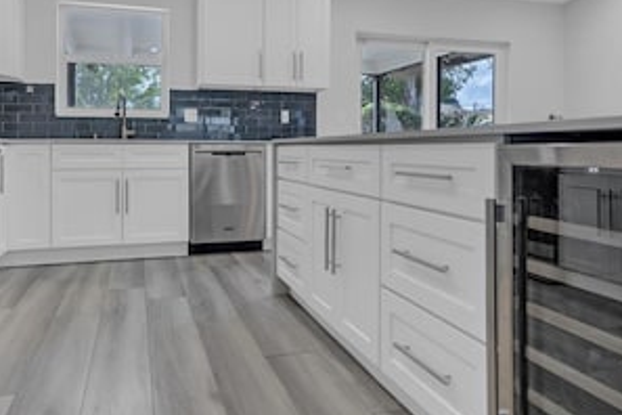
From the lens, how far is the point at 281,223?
2.64 meters

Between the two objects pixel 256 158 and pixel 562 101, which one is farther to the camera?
pixel 562 101

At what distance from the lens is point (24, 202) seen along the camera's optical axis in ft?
10.4

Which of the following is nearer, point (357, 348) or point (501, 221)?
point (501, 221)

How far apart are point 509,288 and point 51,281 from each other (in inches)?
110

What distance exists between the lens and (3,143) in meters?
3.07

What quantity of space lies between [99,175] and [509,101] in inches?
171

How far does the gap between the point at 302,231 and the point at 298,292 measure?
31cm

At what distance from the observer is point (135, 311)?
8.03 feet

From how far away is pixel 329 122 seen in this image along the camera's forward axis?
4632mm

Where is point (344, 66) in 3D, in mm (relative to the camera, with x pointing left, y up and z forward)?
(-294, 1437, 4614)

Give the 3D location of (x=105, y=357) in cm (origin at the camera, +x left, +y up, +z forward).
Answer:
(84, -58, 190)

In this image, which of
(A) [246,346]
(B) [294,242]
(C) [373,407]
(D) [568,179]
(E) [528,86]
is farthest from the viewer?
(E) [528,86]

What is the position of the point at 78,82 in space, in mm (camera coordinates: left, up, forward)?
(2010, 1077, 3731)

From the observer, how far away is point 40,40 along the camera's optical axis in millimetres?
3534

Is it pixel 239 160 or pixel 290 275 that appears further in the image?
pixel 239 160

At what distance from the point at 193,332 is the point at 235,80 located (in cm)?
241

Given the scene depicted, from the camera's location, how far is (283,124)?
4384mm

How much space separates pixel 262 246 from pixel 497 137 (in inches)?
121

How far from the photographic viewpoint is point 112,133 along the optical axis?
3846mm

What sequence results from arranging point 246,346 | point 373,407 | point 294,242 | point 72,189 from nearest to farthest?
point 373,407
point 246,346
point 294,242
point 72,189

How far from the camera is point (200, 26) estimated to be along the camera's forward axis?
3.80 metres

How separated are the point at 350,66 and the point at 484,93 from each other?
5.45 feet
